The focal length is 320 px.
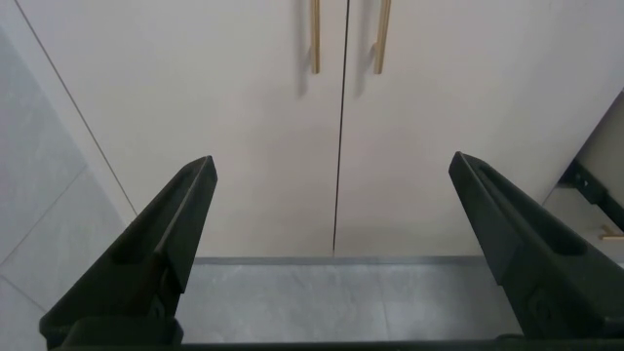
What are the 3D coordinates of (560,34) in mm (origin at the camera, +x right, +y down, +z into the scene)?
(319, -186, 387)

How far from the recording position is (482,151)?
513mm

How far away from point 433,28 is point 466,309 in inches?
25.13

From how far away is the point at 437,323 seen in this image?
2.303 ft

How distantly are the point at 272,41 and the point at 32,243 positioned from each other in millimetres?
438

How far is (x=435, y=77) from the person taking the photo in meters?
0.43

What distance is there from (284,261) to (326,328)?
18.6 cm

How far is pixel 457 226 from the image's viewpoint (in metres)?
0.64

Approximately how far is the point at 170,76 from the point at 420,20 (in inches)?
13.22

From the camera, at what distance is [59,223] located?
1.580 feet

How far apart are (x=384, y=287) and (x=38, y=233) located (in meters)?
0.68

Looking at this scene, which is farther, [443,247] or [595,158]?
[443,247]

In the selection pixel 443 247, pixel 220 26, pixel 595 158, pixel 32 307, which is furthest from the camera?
pixel 443 247

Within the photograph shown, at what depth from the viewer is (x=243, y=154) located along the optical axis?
51.7 centimetres

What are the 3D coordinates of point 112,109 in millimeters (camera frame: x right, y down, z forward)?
(-293, -106, 460)

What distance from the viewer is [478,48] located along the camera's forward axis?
39.9 centimetres

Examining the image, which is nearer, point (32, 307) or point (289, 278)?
point (32, 307)

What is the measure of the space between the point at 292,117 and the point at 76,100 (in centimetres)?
31.8

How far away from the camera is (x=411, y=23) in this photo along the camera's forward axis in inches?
14.96

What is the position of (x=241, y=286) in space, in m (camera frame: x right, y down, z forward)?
(-0.167, 0.259, 0.762)

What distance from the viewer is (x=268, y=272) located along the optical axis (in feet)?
2.58

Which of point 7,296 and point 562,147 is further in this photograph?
point 562,147

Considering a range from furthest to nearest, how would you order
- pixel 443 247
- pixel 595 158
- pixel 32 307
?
pixel 443 247
pixel 595 158
pixel 32 307
